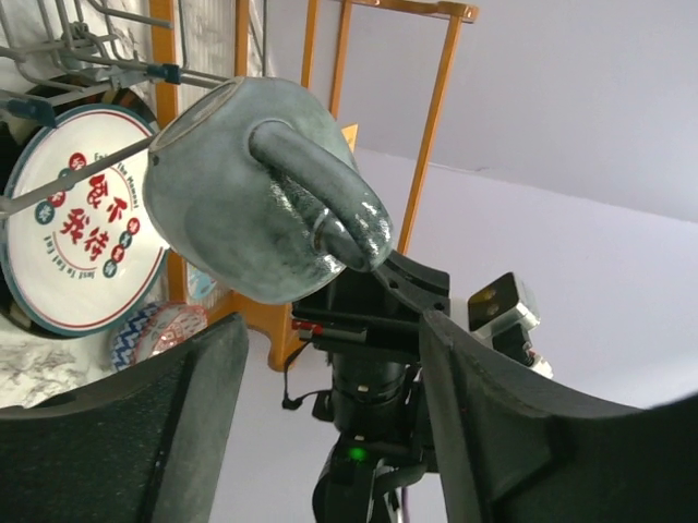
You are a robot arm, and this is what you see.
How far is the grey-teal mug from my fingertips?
56 mm
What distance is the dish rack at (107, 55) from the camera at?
313 mm
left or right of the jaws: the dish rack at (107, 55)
left
